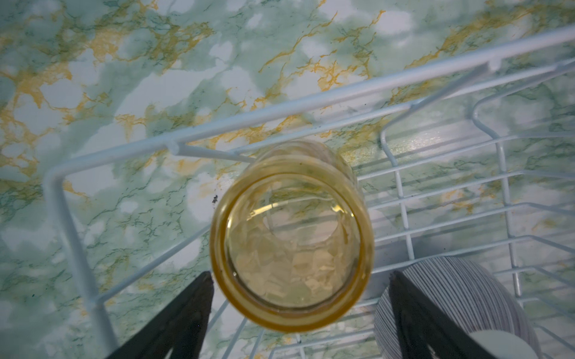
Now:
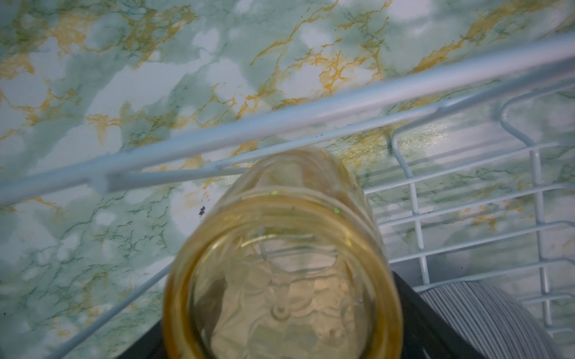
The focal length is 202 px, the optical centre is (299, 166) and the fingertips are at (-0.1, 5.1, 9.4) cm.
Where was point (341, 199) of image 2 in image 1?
[336, 166]
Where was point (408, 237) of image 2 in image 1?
[396, 221]
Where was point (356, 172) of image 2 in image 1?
[350, 164]
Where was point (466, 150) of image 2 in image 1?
[445, 144]
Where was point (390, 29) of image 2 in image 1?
[377, 42]
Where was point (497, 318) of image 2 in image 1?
[469, 282]
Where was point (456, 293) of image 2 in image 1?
[436, 265]
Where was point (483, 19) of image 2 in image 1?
[455, 34]
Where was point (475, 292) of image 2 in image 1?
[452, 264]
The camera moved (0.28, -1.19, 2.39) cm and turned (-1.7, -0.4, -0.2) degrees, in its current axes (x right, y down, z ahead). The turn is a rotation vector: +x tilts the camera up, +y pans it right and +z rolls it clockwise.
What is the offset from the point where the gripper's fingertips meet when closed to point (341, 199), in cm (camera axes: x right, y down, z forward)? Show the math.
In image 1: (336, 166)
Lens distortion: small
With the camera's turn undone = (336, 166) rotated by (1.7, 0.4, 0.2) degrees = (337, 160)
Parallax in y = 160 - 199 = -39 px
Pixels from centre = 160 - 166 = -6 px
Depth = (focal length * move down - pixels from centre * move ahead) / parallax = (202 * (-1.19) - (-6) * 2.39) / (-39) = (-240.38 - (-14.34)) / (-39) = -226.04 / (-39) = 5.8 cm
Right of the camera = (x - centre x) * depth / focal length = (341 - 299) * 5.8 / 202 = 1.2 cm
Down from the camera = (y - centre y) * depth / focal length = (199 - 166) * 5.8 / 202 = 0.9 cm
From the fingertips = (right, down, depth) - fingertips = (1.2, 0.9, 5.8) - (-0.1, 5.1, 9.4) = (1.3, -4.2, -3.6) cm
Would closing now pinch that exact spot? no
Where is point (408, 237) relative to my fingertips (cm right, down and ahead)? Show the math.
In image 1: (396, 221)
Lens distortion: small
With the camera's turn undone = (396, 221) rotated by (1.7, 0.4, 0.2) degrees = (397, 215)
Parallax in y = 215 - 237 = -22 px
Pixels from centre = 215 - 166 = 49 px
Depth = (focal length * move down - pixels from centre * move ahead) / parallax = (202 * (-1.19) - 49 * 2.39) / (-22) = (-240.38 - 117.11) / (-22) = -357.49 / (-22) = 16.2 cm
Right of the camera ~ 8.6 cm
Down from the camera ~ 5.3 cm
From the fingertips = (right, down, depth) - fingertips = (8.6, 5.3, 16.2) - (-0.1, 5.1, 9.4) = (8.7, 0.2, 6.8) cm
Would closing now pinch that exact spot? no
